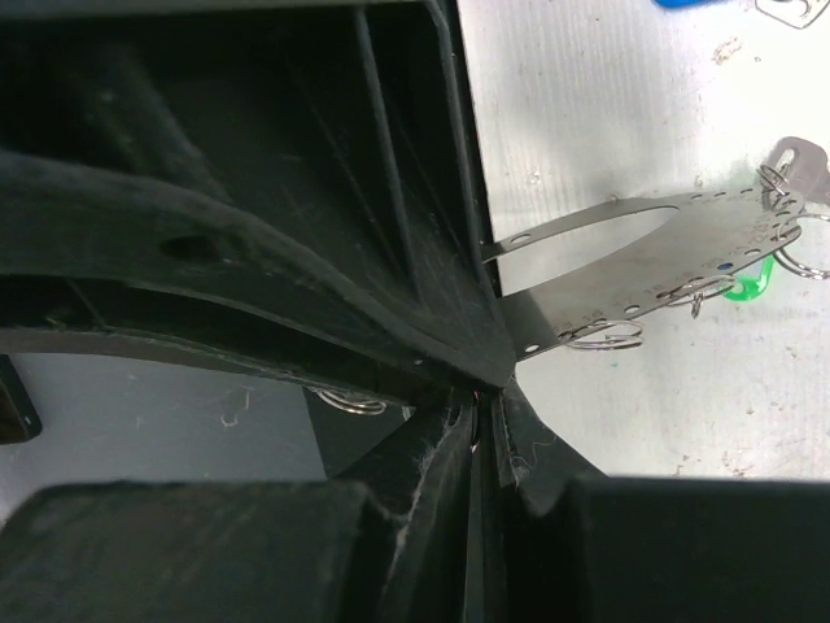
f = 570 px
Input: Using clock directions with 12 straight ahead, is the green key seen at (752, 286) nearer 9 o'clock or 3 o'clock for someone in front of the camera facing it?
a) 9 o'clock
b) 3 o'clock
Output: a
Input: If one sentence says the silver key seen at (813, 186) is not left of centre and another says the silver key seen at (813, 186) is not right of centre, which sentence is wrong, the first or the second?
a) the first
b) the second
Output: b
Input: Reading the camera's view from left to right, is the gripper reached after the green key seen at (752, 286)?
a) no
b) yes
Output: a
